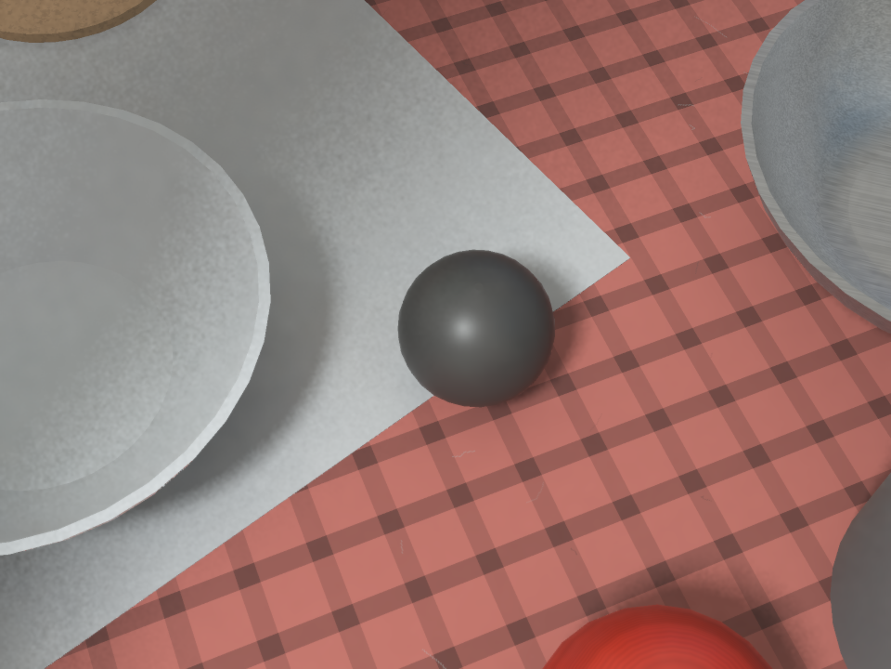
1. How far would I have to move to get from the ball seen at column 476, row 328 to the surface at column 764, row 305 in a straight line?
roughly 10.1 cm
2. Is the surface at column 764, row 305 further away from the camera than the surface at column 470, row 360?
yep
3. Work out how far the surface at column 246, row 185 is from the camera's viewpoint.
roughly 38.4 cm
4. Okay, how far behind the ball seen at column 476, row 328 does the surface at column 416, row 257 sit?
roughly 5.9 cm
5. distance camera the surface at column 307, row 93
roughly 40.3 cm
